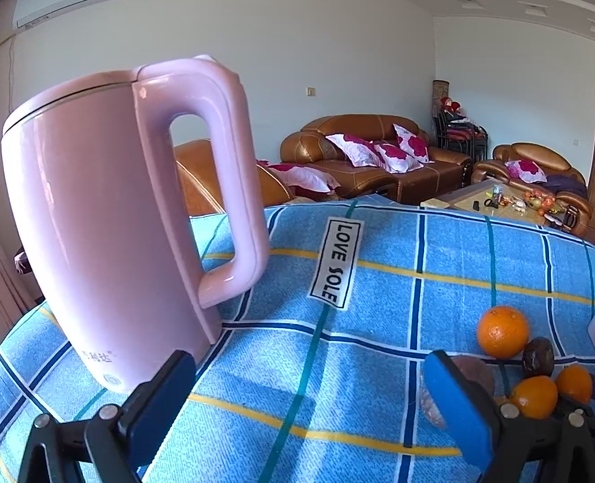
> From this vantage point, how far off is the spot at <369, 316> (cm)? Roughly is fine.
The depth is 22cm.
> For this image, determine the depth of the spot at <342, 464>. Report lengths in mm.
Somewhere near 113mm.
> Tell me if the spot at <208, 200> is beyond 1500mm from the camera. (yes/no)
No.
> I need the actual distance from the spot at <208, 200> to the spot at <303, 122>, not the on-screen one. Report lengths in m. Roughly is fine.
Somewhere around 1.90m.
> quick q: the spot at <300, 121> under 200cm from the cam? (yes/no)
No.
